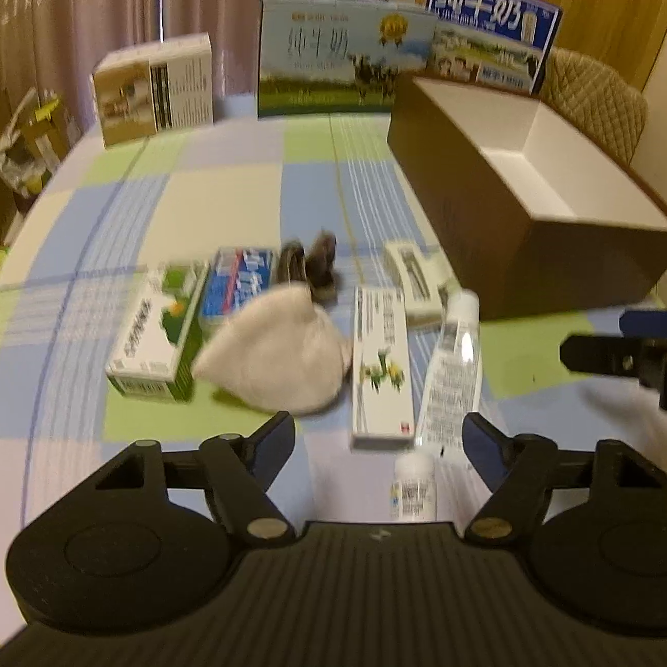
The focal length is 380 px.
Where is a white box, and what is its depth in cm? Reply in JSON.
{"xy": [383, 399], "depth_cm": 24.1}
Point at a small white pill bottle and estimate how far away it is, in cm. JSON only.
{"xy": [414, 471], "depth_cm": 21.6}
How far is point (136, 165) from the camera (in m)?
0.404
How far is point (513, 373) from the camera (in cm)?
30.4
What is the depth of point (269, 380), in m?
0.224
